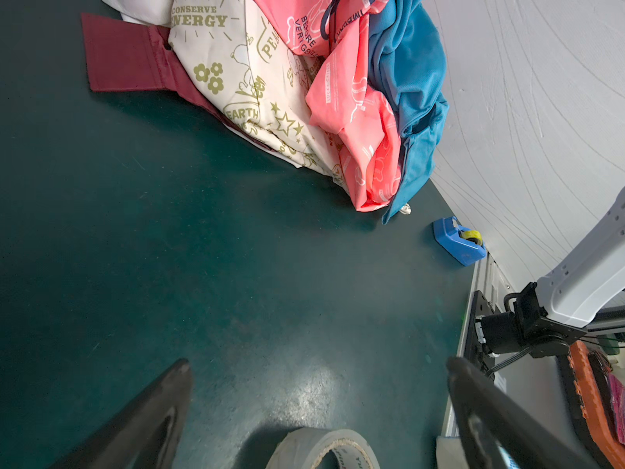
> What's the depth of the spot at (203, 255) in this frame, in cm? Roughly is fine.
About 24 centimeters from the camera.
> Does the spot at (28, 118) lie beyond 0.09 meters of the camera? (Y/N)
Y
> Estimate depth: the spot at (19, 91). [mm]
That's 206 millimeters.
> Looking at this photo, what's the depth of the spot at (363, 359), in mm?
It's roughly 312 millimeters from the lens.
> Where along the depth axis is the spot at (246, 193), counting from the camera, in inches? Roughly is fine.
It's roughly 12 inches from the lens.
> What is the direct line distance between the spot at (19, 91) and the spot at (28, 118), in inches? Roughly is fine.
roughly 1 inch
